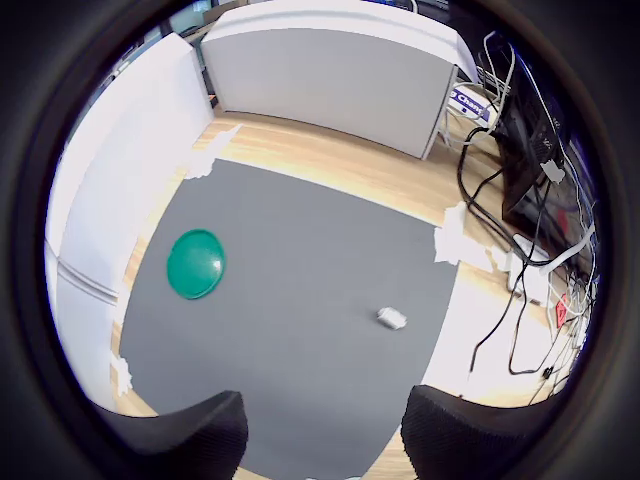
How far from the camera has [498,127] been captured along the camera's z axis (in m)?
0.342

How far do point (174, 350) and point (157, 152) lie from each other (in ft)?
0.897

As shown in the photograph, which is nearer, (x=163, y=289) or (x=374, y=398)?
(x=374, y=398)

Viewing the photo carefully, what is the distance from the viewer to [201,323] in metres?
0.289

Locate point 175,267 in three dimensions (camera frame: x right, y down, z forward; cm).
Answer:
(-18.6, 2.5, 31.0)

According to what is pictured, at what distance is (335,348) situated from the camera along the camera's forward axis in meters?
0.278

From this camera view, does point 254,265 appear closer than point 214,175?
Yes

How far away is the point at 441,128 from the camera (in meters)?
0.382

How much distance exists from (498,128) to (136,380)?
0.725m

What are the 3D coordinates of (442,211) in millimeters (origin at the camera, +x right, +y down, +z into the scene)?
(152, -47, 330)

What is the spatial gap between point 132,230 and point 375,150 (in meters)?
0.372

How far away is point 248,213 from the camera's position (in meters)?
0.336

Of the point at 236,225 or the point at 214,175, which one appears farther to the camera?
the point at 214,175

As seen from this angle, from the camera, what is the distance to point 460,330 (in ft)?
0.907

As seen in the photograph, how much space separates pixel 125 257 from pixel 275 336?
0.259m

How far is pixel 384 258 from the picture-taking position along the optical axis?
31.1 centimetres

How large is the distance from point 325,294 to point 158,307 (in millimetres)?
218

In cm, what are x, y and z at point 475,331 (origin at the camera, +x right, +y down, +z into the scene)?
(18.3, 10.0, 27.4)

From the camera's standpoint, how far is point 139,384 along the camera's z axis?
0.822 ft

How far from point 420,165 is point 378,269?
0.164 m

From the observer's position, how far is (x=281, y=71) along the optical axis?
287mm
